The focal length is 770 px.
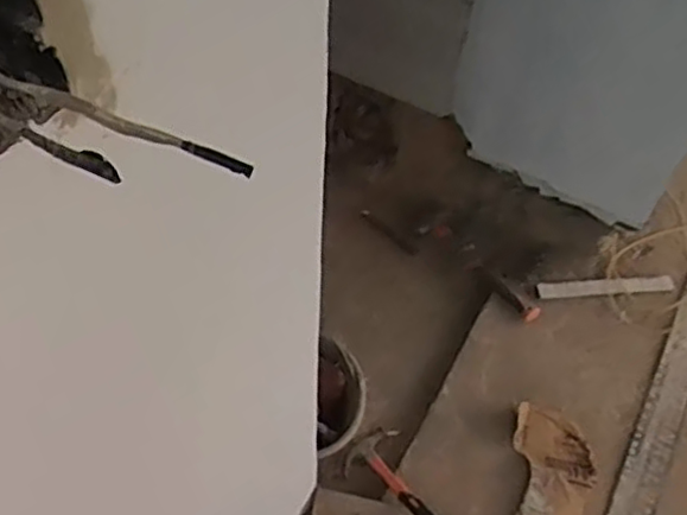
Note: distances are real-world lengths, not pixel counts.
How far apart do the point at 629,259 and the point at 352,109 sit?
0.708m

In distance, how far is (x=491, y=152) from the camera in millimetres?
1647

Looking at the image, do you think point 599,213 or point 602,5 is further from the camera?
point 599,213

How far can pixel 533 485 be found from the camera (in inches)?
57.58

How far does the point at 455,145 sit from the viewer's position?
1672 mm

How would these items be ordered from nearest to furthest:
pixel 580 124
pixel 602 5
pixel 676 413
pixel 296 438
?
pixel 296 438, pixel 602 5, pixel 580 124, pixel 676 413

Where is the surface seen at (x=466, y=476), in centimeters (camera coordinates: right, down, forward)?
(22.3, 39.8, 143.7)

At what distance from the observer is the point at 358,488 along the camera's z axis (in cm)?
150.2

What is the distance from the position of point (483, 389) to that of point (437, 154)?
0.507m

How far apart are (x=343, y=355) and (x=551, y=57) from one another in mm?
658

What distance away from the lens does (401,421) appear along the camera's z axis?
1537 mm

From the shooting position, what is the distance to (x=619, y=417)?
1.573 m

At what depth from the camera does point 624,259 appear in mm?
1776

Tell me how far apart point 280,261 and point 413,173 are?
77.0 cm

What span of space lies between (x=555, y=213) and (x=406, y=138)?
0.352 m

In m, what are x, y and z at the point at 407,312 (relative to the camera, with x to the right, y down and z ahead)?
(0.132, 0.114, 1.618)

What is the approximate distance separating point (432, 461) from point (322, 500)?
216mm

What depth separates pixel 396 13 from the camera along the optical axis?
60.46 inches

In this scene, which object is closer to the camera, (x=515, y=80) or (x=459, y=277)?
(x=515, y=80)

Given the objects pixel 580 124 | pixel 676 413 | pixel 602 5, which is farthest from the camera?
pixel 676 413

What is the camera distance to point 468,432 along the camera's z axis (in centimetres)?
150.7

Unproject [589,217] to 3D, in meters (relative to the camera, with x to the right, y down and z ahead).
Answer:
(0.500, -0.082, 1.615)

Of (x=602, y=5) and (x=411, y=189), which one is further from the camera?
(x=411, y=189)
